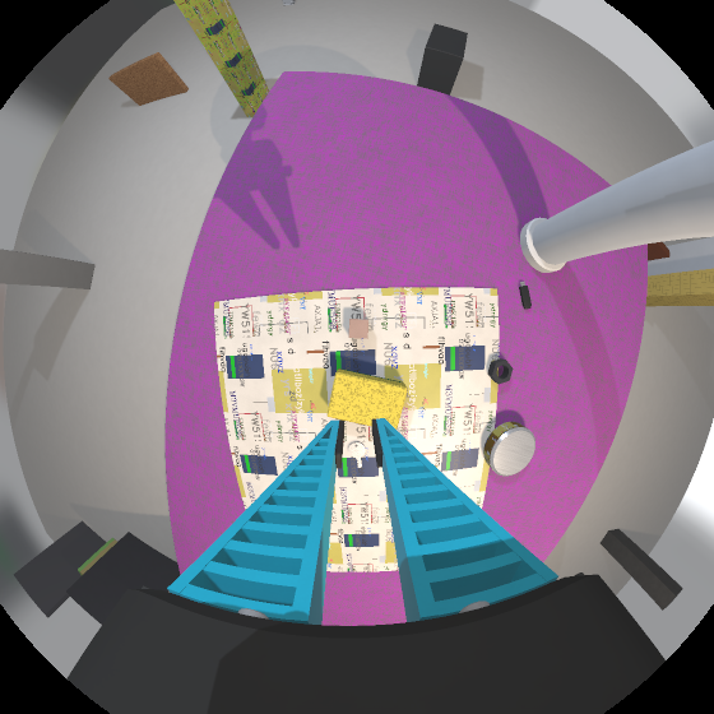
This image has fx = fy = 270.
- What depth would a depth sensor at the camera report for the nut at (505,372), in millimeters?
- 360mm
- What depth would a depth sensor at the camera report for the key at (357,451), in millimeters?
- 384mm
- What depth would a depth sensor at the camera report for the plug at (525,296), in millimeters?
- 350mm
